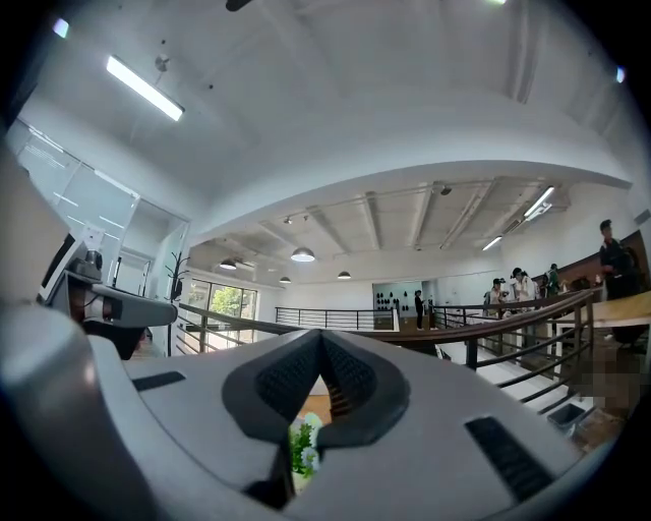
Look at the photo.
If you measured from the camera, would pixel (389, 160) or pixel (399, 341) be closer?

pixel (399, 341)

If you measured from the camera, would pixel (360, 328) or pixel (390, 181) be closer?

pixel (390, 181)

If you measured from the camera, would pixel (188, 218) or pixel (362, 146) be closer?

pixel (362, 146)

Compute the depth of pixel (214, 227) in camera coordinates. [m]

2.07

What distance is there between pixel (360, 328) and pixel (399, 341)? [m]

6.80

